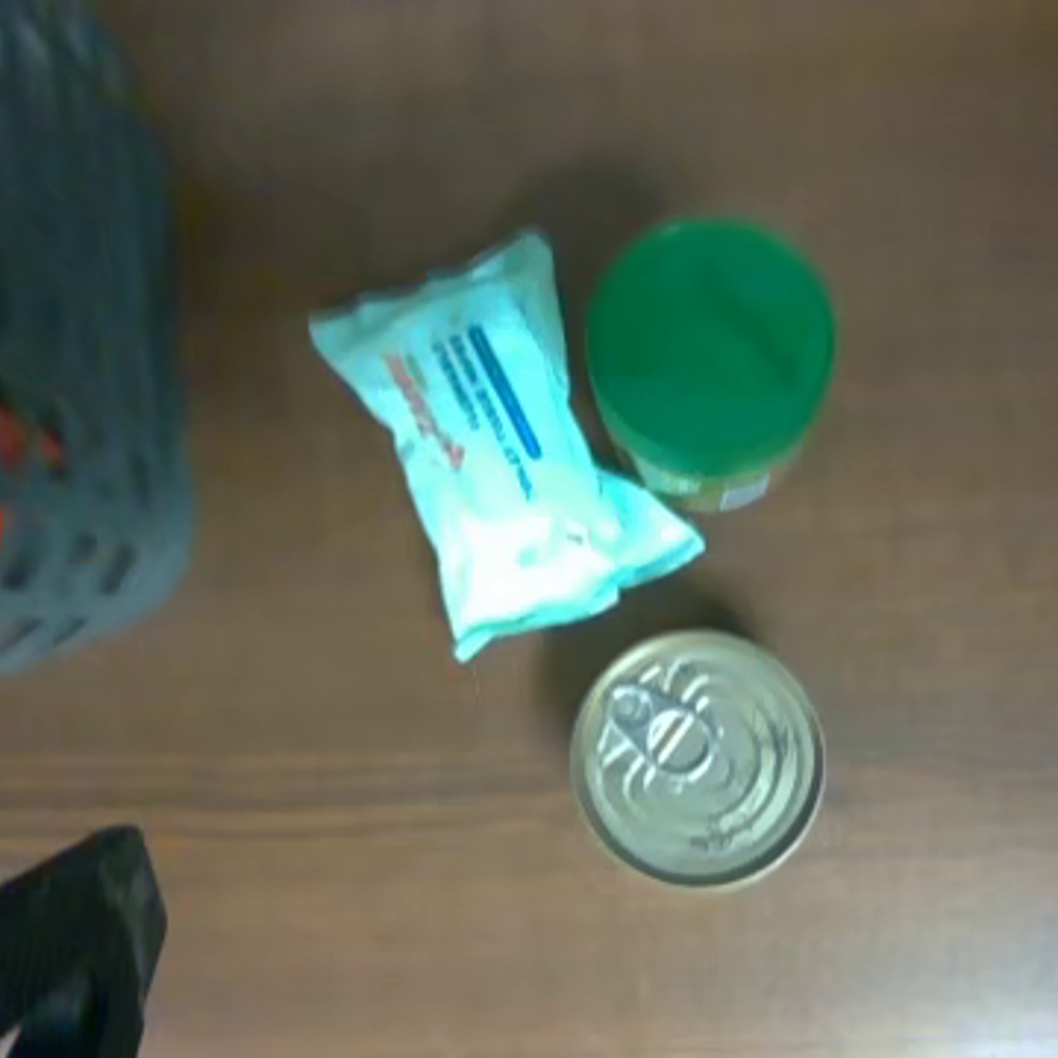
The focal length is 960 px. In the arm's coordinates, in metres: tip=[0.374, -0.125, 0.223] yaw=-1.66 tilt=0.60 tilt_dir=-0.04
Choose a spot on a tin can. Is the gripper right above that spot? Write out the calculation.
Tin can: at (697, 745)
Spot straight below the gripper: (673, 755)
Offset right in the image ≈ 0.007 m
Offset up in the image ≈ 0.004 m
Image right, in the arm's axes = (cos(yaw), sin(yaw)) = (cos(-1.66), sin(-1.66)) = (-0.089, -0.996)
Image up, in the arm's axes = (-sin(yaw), cos(yaw)) = (0.996, -0.089)
Move = offset right × image right + offset up × image up = 0.007 × (-0.089, -0.996) + 0.004 × (0.996, -0.089) = (0.003, -0.007) m
Target = tip + move = (0.374, -0.125) + (0.003, -0.007) = (0.377, -0.132) m
Length of the move = √(0.003² + (-0.007)²) = 0.008 m
Lined up (within 0.02 m)? 0.008 < 0.02, so yes
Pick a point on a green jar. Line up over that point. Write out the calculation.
Green jar: at (709, 307)
Spot straight below the gripper: (673, 755)
Offset right in the image ≈ 0.009 m
Offset up in the image ≈ 0.120 m
Image right, in the arm's axes = (cos(yaw), sin(yaw)) = (cos(-1.66), sin(-1.66)) = (-0.089, -0.996)
Image up, in the arm's axes = (-sin(yaw), cos(yaw)) = (0.996, -0.089)
Move = offset right × image right + offset up × image up = 0.009 × (-0.089, -0.996) + 0.120 × (0.996, -0.089) = (0.119, -0.020) m
Target = tip + move = (0.374, -0.125) + (0.119, -0.020) = (0.493, -0.145) m
Length of the move = √(0.119² + (-0.020)²) = 0.121 m
Lined up before moving (within 0.02 m)? 0.121 ≥ 0.02, so no
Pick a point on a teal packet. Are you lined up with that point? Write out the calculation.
Teal packet: at (553, 533)
Spot straight below the gripper: (673, 755)
Offset right in the image ≈ -0.038 m
Offset up in the image ≈ 0.068 m
Image right, in the arm's axes = (cos(yaw), sin(yaw)) = (cos(-1.66), sin(-1.66)) = (-0.089, -0.996)
Image up, in the arm's axes = (-sin(yaw), cos(yaw)) = (0.996, -0.089)
Move = offset right × image right + offset up × image up = -0.038 × (-0.089, -0.996) + 0.068 × (0.996, -0.089) = (0.071, 0.032) m
Target = tip + move = (0.374, -0.125) + (0.071, 0.032) = (0.445, -0.093) m
Length of the move = √(0.071² + 0.032²) = 0.078 m
Lined up (within 0.02 m)? 0.078 ≥ 0.02, so no
